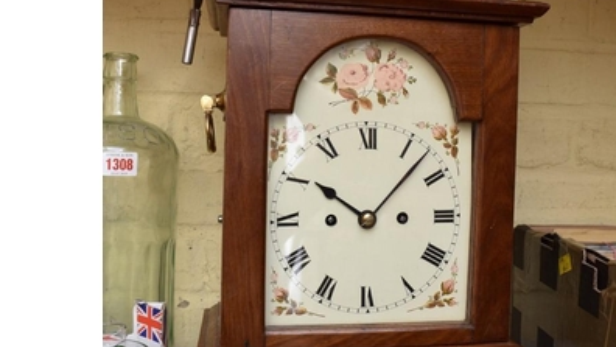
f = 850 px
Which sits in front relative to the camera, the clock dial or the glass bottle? The clock dial.
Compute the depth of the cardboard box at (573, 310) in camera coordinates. About 0.831 m.
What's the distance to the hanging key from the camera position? About 0.783 m.
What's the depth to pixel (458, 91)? About 0.750 m.
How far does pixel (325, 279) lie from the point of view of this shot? About 0.738 m.
